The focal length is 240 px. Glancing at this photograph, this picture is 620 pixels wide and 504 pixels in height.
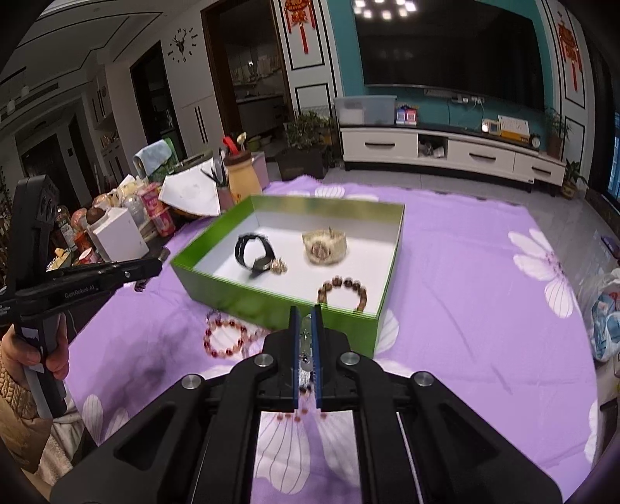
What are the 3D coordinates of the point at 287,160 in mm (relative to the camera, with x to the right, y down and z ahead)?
(-158, -749, 1856)

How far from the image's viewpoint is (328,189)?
22.81 inches

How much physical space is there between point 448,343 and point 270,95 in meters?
4.032

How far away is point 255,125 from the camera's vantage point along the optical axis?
306.9cm

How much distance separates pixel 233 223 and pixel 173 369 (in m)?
0.259

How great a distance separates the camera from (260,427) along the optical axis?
179 mm

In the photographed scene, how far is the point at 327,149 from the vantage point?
1.837 meters

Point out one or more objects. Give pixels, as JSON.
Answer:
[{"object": "red bead bracelet", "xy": [225, 337]}, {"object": "silver chain necklace", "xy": [307, 341]}]

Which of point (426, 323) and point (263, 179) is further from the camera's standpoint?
point (263, 179)

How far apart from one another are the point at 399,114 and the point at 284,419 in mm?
1959

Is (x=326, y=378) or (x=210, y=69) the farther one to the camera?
(x=210, y=69)

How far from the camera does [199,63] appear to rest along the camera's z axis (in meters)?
1.894

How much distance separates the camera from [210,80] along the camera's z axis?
202.1 centimetres

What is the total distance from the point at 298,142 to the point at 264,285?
6.238 ft

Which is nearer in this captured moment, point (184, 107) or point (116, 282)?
point (116, 282)

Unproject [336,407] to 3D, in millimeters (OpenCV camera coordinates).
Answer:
(10, 49, 64)

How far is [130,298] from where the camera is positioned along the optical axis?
354mm

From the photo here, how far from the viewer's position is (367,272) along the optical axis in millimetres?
325
